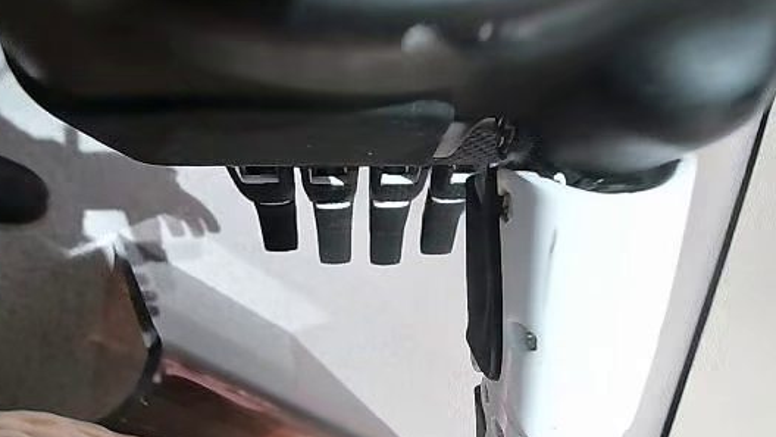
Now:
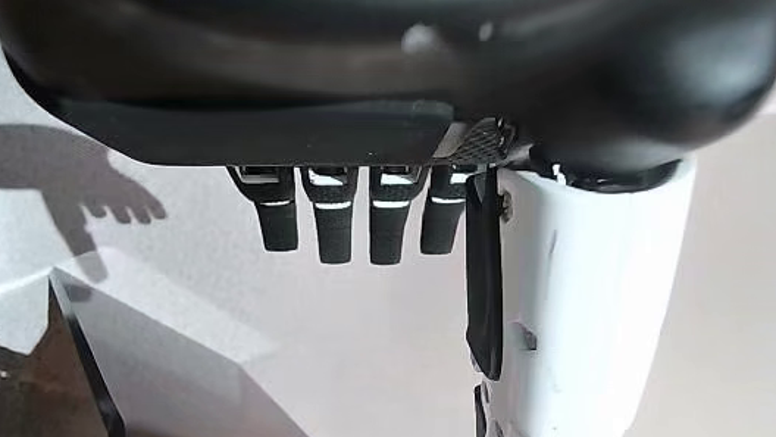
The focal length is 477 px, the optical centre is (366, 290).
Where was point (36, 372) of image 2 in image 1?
[103, 333]
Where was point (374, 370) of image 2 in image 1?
[430, 346]
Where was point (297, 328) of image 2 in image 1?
[350, 300]
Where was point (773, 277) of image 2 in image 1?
out of view
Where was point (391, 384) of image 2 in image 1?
[449, 362]
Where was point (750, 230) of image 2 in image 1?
out of view
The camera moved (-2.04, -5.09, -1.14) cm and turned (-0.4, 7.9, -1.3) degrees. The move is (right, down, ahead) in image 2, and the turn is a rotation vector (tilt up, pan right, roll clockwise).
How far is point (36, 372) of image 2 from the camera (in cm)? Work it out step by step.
Same point in image 1: (103, 333)
Lens distortion: small
Corrected for the turn = (103, 333) rotated by (0.4, -7.9, 1.3) degrees = (9, 326)
Shift in y = 326 − 372 = -46 px
Pixels from centre = 326 − 290 = 36 px
Depth = (focal length × move down − pixels from centre × move ahead) ÷ shift = (477 × (-5.09) − 36 × (-1.14)) ÷ (-46) = (-2427.93 − (-41.04)) ÷ (-46) = -2386.89 ÷ (-46) = 51.9 cm
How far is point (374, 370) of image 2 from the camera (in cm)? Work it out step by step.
Same point in image 1: (430, 346)
Lens distortion: small
Corrected for the turn = (430, 346) rotated by (0.4, -7.9, 1.3) degrees = (363, 343)
Shift in y = 343 − 370 = -27 px
Pixels from centre = 343 − 290 = 53 px
Depth = (focal length × move down − pixels from centre × move ahead) ÷ shift = (477 × (-5.09) − 53 × (-1.14)) ÷ (-27) = (-2427.93 − (-60.42)) ÷ (-27) = -2367.51 ÷ (-27) = 87.7 cm
